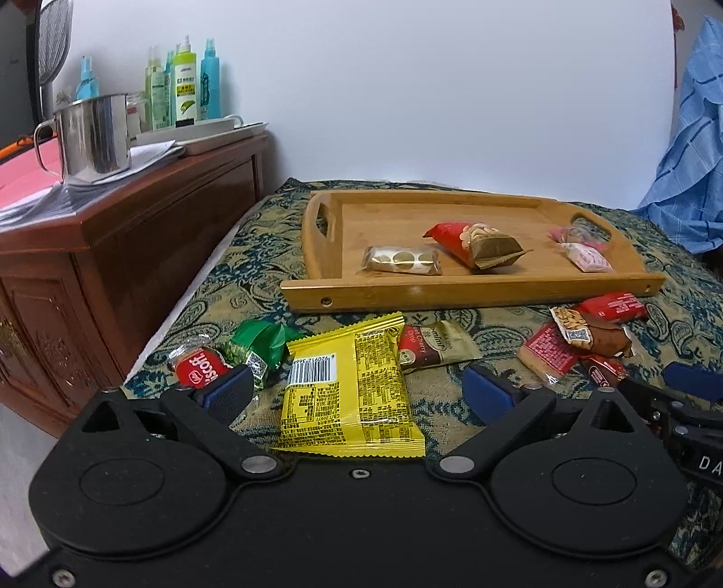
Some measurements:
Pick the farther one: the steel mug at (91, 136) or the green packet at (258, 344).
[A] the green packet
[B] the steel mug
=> B
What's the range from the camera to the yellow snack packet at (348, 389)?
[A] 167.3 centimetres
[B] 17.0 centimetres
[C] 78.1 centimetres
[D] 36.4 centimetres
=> B
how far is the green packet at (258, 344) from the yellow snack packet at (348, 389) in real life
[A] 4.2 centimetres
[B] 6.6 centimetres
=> B
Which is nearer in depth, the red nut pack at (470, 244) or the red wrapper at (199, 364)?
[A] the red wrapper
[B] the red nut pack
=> A
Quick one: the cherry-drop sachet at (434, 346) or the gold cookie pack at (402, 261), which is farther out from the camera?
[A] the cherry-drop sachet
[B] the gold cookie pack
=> B
